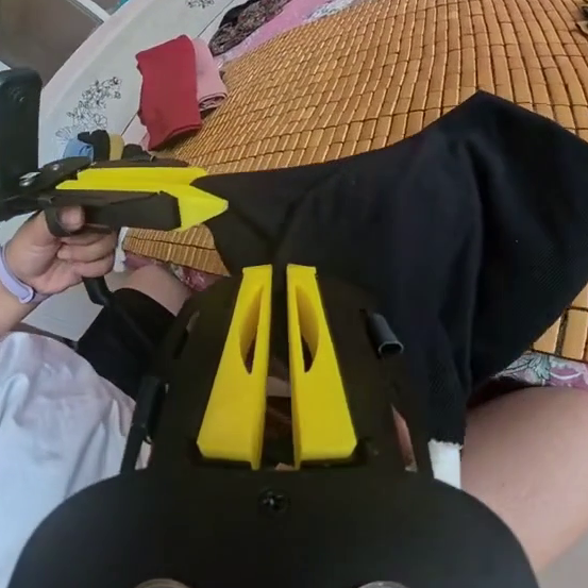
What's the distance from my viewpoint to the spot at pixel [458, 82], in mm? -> ~283mm
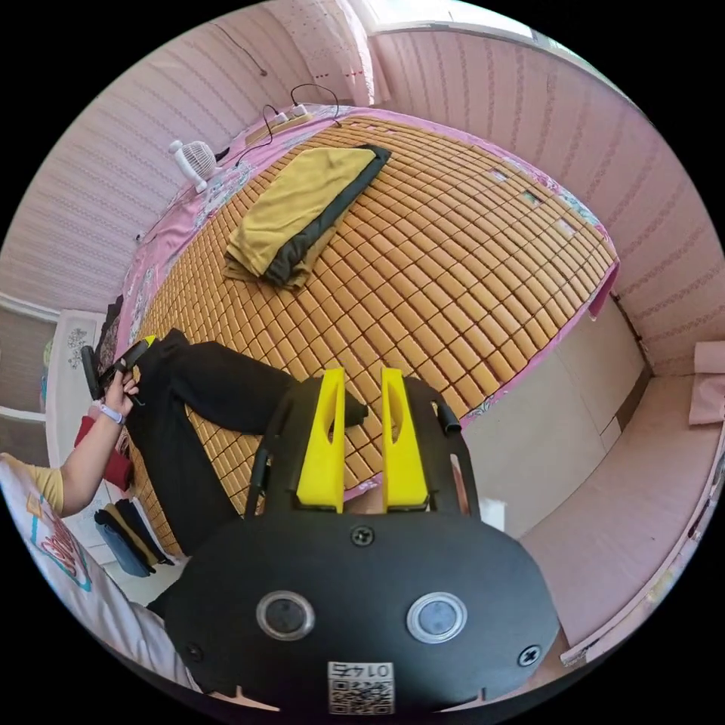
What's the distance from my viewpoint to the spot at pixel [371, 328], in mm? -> ~250mm
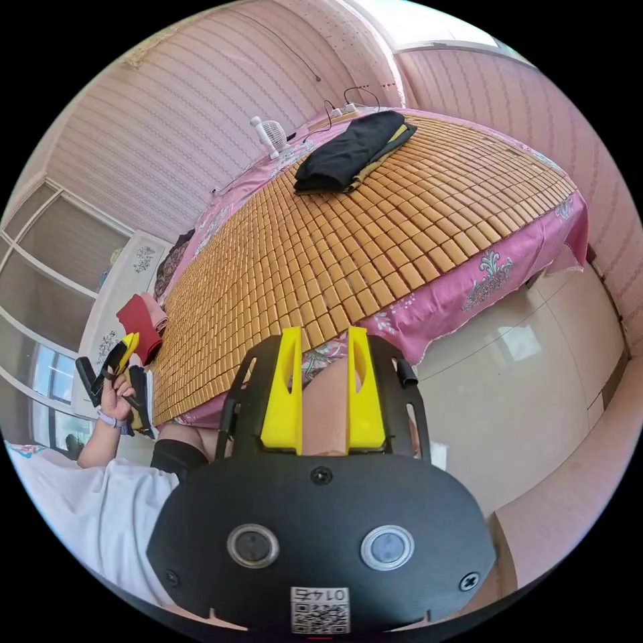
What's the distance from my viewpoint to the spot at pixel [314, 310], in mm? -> ~280mm
